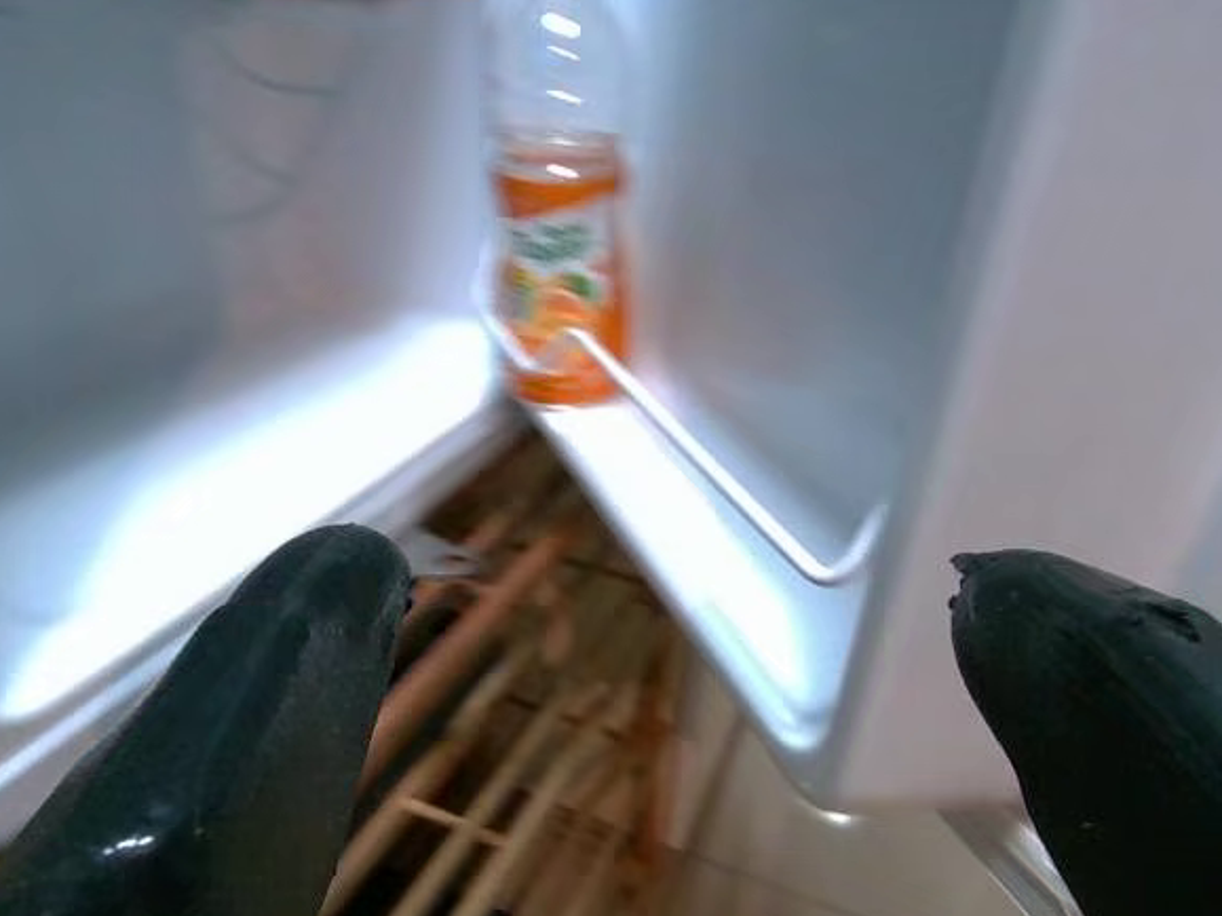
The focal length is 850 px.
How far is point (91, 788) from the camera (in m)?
0.058
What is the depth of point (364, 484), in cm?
37.9
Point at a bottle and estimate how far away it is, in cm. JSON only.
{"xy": [560, 176], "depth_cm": 31.8}
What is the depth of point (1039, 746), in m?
0.085
